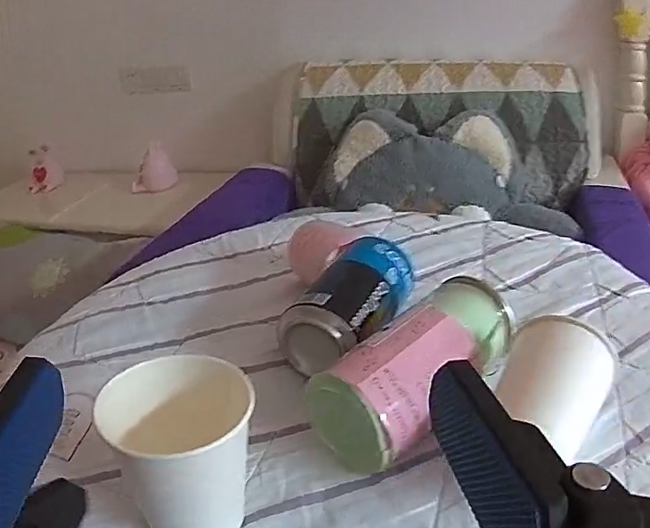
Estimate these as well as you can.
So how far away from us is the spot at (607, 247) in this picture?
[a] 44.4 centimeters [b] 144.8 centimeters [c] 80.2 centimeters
c

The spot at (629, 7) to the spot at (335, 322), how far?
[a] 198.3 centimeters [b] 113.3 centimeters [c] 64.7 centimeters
b

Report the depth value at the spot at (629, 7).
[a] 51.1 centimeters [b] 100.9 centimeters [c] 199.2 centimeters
b

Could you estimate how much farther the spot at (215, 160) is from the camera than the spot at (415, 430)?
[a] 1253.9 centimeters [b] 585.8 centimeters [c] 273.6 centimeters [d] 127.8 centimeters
d

